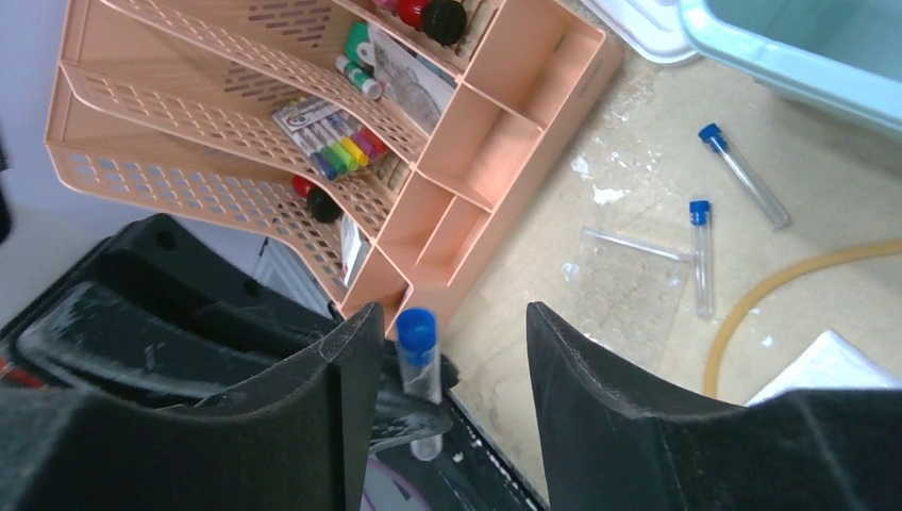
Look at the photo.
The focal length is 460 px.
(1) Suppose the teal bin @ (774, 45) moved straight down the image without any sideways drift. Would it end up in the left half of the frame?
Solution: no
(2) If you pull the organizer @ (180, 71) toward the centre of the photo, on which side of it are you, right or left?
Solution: right
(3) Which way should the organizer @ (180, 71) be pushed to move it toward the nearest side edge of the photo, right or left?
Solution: left
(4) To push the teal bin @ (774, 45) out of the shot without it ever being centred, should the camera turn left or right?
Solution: left
